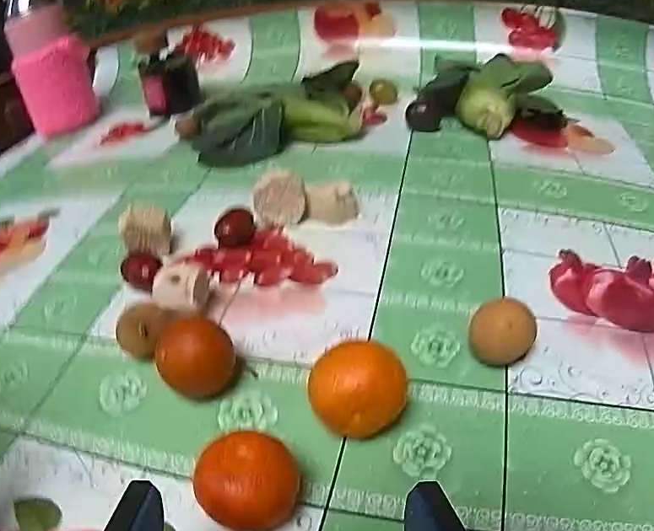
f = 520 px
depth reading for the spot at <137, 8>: 123.7 centimeters.
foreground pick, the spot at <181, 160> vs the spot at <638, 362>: The spot at <638, 362>.
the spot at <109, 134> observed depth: 48.2 centimeters.
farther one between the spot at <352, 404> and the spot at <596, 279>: The spot at <596, 279>.
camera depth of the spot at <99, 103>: 59.3 centimeters.
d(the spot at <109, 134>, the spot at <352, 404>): 42.9 centimeters.
